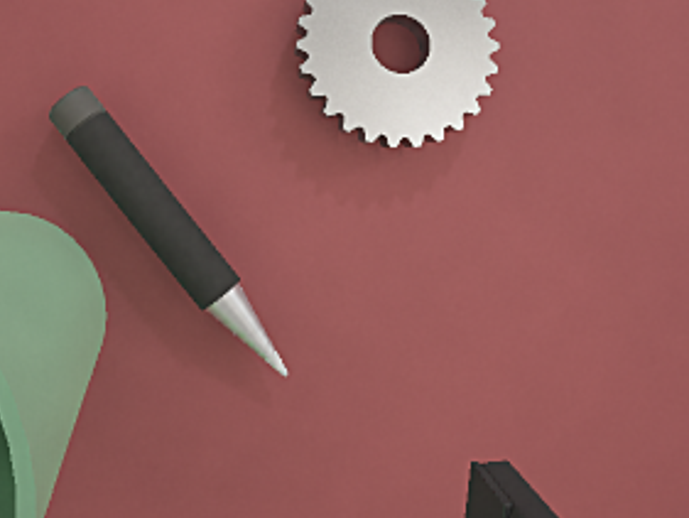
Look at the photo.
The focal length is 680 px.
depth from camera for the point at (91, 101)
Its depth is about 17 centimeters.
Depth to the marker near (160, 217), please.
The marker near (160, 217) sits about 18 centimeters away.
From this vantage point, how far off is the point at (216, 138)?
Roughly 19 centimeters.
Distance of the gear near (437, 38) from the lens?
Close to 18 centimeters.
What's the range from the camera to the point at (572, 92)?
Depth: 20 centimeters.
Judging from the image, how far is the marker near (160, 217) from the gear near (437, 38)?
Somewhere around 9 centimeters.
